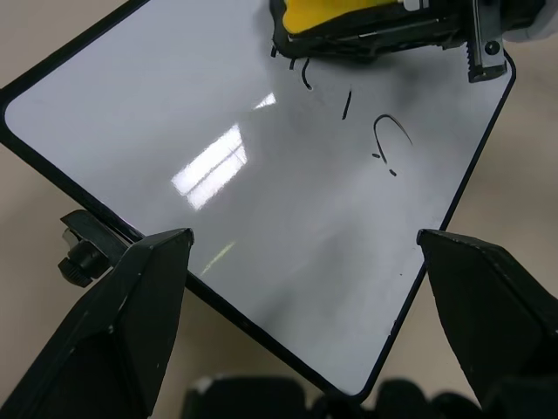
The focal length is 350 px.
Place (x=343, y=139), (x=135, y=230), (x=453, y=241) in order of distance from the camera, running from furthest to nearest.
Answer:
1. (x=343, y=139)
2. (x=135, y=230)
3. (x=453, y=241)

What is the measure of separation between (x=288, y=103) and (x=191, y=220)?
0.07 meters

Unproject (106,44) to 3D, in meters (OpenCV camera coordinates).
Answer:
(-0.065, -0.063, 0.128)

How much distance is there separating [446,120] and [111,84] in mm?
170

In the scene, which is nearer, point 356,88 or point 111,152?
point 111,152

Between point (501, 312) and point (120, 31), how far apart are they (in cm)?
15.3

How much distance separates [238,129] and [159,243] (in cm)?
8.0

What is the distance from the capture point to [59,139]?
11.5 cm

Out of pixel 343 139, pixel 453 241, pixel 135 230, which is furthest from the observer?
pixel 343 139

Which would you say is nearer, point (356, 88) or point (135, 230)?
point (135, 230)

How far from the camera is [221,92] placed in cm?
14.7

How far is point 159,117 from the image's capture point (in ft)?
0.44

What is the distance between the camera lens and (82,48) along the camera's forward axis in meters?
0.12

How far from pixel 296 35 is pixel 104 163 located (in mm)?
98

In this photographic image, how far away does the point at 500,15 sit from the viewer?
13.9 cm

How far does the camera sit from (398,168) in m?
0.18

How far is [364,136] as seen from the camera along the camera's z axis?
172 mm

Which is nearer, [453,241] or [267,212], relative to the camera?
[453,241]

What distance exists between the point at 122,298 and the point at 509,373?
7.5 cm

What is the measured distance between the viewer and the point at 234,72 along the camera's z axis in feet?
0.50

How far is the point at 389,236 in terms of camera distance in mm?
166

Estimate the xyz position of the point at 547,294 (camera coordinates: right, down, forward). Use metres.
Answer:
(0.051, 0.016, 0.065)

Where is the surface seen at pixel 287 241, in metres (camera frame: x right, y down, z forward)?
(0.004, 0.013, 0.146)
